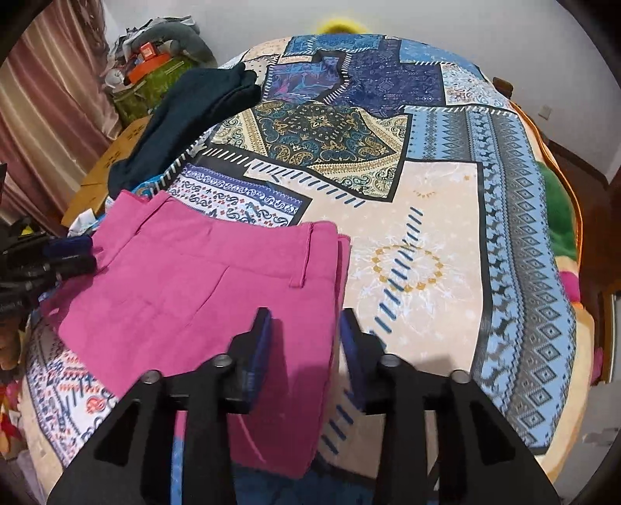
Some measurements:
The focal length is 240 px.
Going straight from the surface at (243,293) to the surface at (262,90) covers 21.0 inches.
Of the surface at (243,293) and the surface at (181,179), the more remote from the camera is the surface at (181,179).
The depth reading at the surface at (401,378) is 2.6 inches.
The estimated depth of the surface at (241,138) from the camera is 10.6 inches.
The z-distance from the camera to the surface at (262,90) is 18.4 inches.
